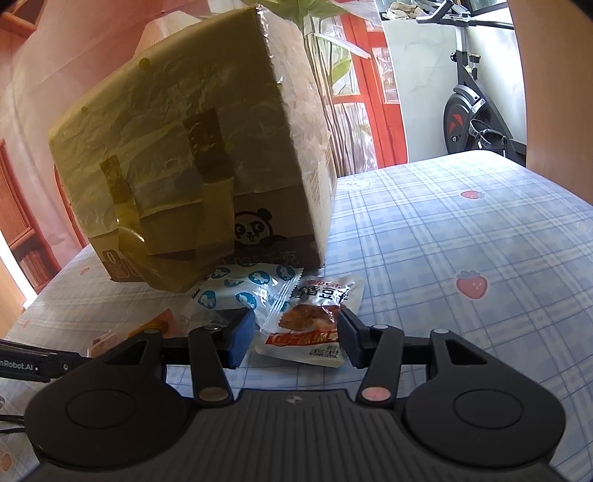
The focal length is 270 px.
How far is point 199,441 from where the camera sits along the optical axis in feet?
0.134

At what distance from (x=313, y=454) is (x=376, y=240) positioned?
229 mm

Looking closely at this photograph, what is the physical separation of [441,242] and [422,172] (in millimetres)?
192

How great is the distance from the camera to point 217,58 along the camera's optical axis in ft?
0.498

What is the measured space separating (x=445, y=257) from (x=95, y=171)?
1.096 ft

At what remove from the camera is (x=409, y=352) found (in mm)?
81

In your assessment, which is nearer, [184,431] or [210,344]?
[184,431]

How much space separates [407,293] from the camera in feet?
0.604

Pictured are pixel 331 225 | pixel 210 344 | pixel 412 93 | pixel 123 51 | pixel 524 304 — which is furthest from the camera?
pixel 412 93

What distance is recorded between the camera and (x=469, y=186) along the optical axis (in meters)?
0.292

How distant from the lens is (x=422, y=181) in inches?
13.33

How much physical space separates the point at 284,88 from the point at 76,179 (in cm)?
24.5

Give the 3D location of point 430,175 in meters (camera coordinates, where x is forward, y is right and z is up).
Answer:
(0.348, 0.193, 0.098)

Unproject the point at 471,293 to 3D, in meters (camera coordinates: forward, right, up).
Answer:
(0.161, 0.123, -0.033)

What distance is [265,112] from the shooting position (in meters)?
0.172

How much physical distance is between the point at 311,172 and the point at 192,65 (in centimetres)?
12.4

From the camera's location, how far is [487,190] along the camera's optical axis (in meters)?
0.270

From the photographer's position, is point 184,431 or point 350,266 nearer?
point 184,431

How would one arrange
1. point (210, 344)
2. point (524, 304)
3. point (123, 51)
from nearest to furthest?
point (210, 344) < point (524, 304) < point (123, 51)

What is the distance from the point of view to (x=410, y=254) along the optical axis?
0.717 feet

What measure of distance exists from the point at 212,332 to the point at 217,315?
11.3cm

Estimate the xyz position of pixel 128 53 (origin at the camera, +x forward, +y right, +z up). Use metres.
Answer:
(0.420, -0.363, 0.424)

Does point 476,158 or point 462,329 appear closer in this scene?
point 462,329
